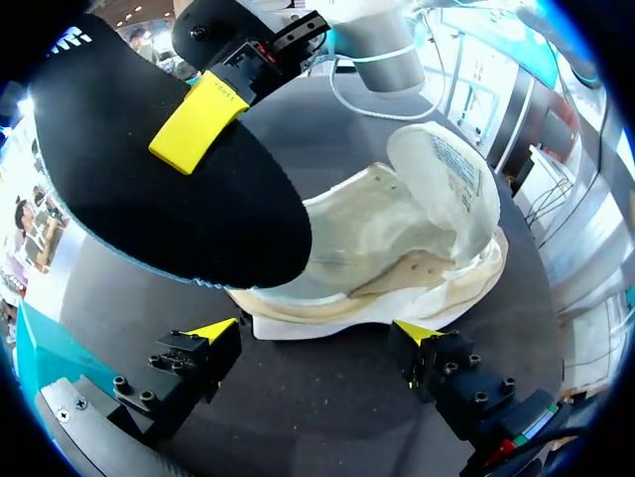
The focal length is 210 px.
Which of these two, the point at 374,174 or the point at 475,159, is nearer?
the point at 475,159

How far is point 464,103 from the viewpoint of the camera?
1.918m

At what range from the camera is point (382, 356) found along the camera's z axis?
0.166 m

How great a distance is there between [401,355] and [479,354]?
0.162m

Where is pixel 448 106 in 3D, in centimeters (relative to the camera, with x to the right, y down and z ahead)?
(97.4, -99.6, 105.7)

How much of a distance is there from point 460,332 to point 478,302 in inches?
1.82

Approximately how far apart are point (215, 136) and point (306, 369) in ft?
0.605

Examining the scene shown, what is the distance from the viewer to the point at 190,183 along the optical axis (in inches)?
2.60

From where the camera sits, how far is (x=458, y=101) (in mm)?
2056

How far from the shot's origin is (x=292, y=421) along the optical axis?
0.135 meters

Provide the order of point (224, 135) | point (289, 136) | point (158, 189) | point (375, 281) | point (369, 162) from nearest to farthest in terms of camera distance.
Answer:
point (158, 189) → point (224, 135) → point (375, 281) → point (369, 162) → point (289, 136)

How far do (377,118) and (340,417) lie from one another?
54.6cm

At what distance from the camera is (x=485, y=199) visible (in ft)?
0.205

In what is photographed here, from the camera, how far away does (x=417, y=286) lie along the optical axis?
11.0cm

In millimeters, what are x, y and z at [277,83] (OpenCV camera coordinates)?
(-28, -116, 119)

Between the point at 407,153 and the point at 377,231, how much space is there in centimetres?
7.9

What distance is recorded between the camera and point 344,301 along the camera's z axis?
0.109 meters

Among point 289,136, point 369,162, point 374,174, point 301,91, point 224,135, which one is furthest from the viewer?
point 301,91

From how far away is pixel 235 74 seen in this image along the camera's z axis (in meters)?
0.068

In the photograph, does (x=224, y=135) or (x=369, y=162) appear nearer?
(x=224, y=135)

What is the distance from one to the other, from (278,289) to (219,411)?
0.502 feet

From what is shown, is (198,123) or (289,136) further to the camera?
(289,136)

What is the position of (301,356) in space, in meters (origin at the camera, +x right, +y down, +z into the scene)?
(-0.013, 0.102, 0.171)
